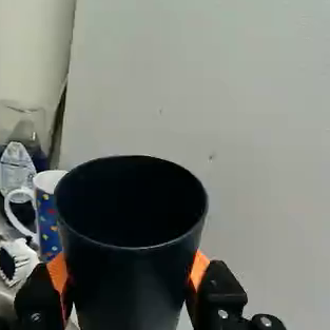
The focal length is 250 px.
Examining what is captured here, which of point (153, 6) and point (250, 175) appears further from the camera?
point (153, 6)

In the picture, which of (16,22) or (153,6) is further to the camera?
(16,22)

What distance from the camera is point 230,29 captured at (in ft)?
0.887

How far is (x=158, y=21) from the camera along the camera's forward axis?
1.038ft

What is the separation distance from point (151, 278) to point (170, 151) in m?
0.226

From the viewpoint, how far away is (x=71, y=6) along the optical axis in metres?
0.445

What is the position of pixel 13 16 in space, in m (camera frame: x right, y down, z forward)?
(-0.225, -0.220, 0.380)

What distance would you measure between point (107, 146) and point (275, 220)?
246mm

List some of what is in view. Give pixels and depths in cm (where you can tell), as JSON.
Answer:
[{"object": "cup", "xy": [135, 312], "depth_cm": 10.6}, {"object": "brush", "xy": [14, 260], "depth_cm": 31.7}, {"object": "dark bottle", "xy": [17, 154], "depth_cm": 37.4}, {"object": "patterned mug", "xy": [49, 215]}]

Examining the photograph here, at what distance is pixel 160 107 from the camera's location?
0.321 m

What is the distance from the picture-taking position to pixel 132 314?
0.107m

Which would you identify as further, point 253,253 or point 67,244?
point 253,253

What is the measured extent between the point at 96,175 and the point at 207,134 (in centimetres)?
16.4

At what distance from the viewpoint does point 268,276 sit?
10.11 inches

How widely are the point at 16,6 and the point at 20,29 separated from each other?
2.8 centimetres

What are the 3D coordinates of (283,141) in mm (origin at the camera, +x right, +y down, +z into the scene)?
(104, -18, 247)

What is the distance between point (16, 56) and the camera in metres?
0.401

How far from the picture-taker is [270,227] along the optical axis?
10.02 inches
